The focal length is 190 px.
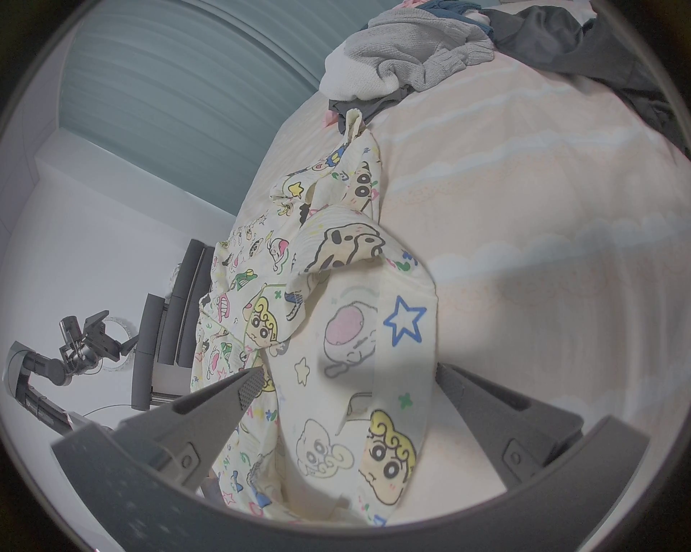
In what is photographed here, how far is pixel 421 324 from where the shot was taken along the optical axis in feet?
0.285

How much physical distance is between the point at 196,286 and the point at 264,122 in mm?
1564

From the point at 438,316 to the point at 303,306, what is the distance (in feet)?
0.312

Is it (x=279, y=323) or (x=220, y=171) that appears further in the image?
(x=220, y=171)

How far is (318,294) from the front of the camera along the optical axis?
0.131m

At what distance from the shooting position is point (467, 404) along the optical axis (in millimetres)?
57

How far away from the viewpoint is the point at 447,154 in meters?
0.114

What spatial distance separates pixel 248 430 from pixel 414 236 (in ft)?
0.772

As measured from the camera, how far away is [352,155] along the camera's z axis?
16.4 centimetres

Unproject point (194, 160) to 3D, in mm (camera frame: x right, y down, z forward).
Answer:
(-1372, -1049, 1222)

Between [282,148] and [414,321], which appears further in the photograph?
[282,148]

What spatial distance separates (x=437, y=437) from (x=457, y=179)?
147 millimetres

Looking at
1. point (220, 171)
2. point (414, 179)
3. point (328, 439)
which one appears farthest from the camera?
point (220, 171)

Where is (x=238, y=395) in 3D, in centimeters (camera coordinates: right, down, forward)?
(-4.7, 5.2, 6.6)

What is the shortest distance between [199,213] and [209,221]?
139 millimetres

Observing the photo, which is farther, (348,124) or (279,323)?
(348,124)

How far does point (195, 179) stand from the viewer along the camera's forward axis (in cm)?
139.0

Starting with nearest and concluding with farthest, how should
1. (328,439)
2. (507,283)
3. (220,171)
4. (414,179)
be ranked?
(507,283)
(328,439)
(414,179)
(220,171)

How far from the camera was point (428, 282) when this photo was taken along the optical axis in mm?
94

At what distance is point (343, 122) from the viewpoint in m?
0.244

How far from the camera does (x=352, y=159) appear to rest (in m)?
0.162

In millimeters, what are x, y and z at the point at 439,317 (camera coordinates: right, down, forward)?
(47, 21, 85)
